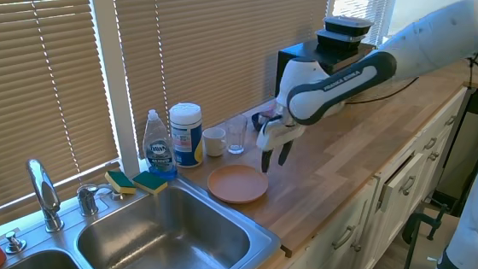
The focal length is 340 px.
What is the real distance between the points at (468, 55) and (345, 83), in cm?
22.4
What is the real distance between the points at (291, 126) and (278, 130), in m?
0.05
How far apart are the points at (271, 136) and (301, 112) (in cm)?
14.8
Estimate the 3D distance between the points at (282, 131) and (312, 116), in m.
0.18
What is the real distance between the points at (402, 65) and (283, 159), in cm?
47.1
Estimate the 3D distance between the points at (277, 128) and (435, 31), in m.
0.42
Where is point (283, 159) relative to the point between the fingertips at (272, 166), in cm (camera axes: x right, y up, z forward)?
3.7, 2.4, 1.3
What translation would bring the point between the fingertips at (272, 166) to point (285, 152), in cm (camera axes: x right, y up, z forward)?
4.0, 4.5, 0.1
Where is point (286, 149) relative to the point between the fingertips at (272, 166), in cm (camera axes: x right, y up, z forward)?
4.2, 5.3, -0.4
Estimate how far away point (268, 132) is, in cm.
93.1
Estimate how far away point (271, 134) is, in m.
0.93
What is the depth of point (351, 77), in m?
0.73
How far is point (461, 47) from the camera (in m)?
0.64
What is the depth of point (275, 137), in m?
0.96
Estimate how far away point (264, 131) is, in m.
0.93
